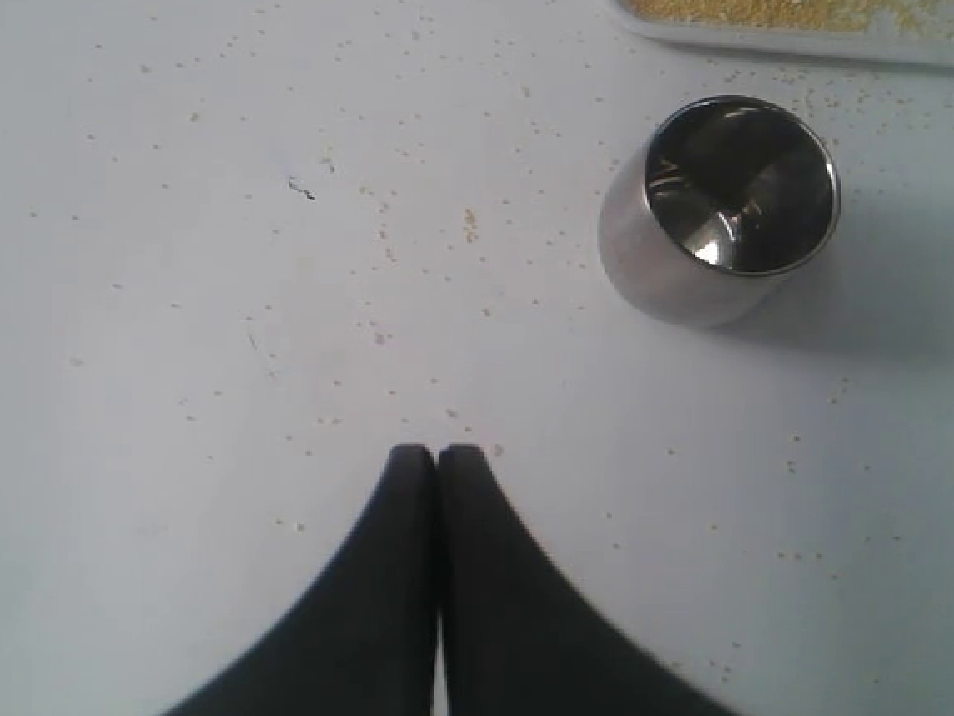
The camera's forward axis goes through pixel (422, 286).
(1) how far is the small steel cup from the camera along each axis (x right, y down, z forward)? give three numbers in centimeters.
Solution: (12.2, -3.3, 33.6)
